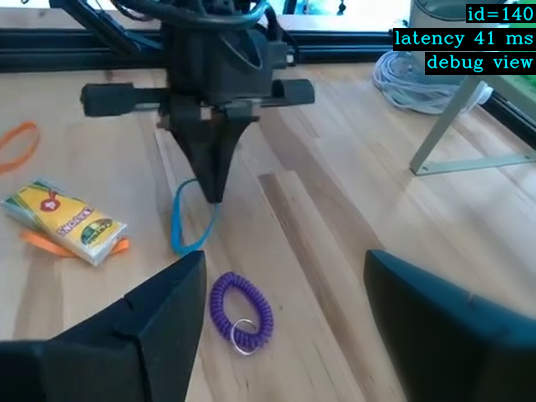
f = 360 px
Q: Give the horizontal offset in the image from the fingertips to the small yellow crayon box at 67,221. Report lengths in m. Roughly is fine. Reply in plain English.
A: The off-center distance of the small yellow crayon box at 67,221 from the gripper centerline is 0.16 meters to the left.
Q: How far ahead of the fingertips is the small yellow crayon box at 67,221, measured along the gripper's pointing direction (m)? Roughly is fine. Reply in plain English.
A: The forward distance from the fingertips along the tool axis to the small yellow crayon box at 67,221 is 0.16 meters.
